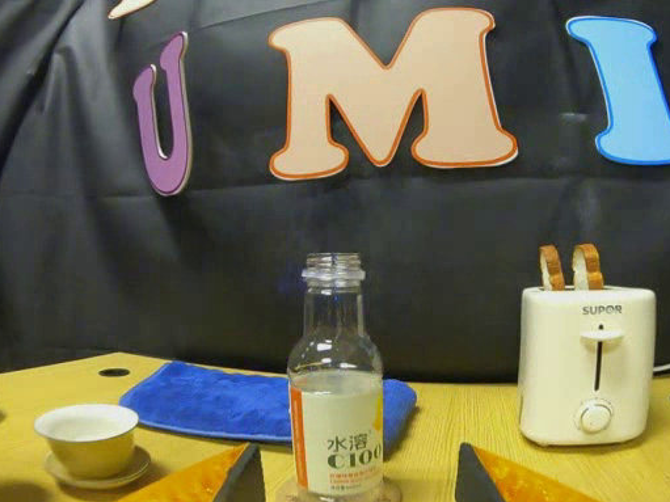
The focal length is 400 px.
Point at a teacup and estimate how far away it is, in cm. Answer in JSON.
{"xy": [87, 443], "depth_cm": 21.8}
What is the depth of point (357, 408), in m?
0.244
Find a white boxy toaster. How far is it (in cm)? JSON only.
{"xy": [588, 325], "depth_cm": 32.5}
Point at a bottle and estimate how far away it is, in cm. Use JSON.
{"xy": [332, 362], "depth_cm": 25.0}
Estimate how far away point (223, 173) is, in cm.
60.0
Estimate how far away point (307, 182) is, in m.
0.577
